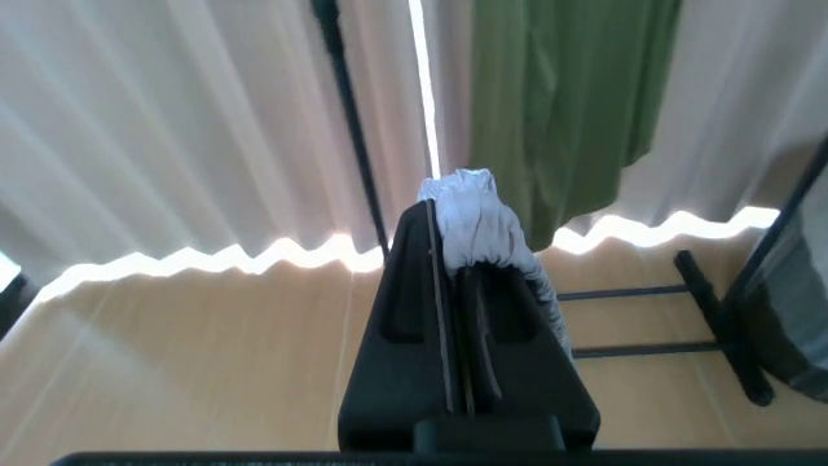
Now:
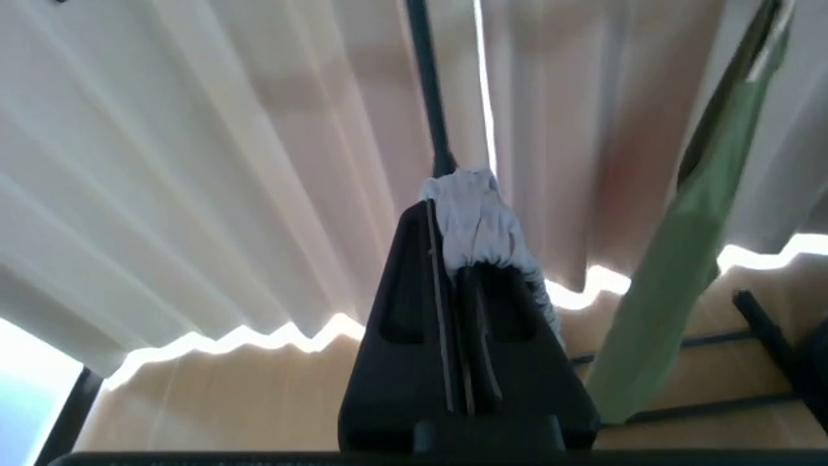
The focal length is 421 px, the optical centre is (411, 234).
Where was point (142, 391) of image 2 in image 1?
[75, 307]
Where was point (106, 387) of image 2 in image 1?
[40, 298]
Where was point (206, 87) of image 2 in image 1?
out of view
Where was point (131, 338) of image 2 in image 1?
[74, 253]
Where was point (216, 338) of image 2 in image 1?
[160, 258]
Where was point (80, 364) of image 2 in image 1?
[18, 268]
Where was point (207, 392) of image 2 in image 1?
[140, 310]
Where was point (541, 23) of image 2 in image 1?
out of view
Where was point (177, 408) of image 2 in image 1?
[108, 323]
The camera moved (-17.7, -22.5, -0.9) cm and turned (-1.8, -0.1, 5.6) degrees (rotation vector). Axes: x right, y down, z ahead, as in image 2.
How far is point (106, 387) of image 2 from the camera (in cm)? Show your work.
In image 1: (40, 298)
Lens distortion: small
Corrected for the turn = (40, 298) rotated by (1.8, 0.1, -5.6) degrees = (51, 320)
Disparity in y = 320 − 387 = -67 px
Pixels from centre = 320 − 234 = 86 px
Depth = (focal length × move down − pixels from centre × move ahead) ÷ disparity = (421 × (-22.5) − 86 × (-0.9)) ÷ (-67) = (-9472.5 − (-77.4)) ÷ (-67) = -9395.1 ÷ (-67) = 140.2 cm
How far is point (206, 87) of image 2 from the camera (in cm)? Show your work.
In image 1: out of view, so can't triangulate
Depth by eye ≈ 69.8 cm
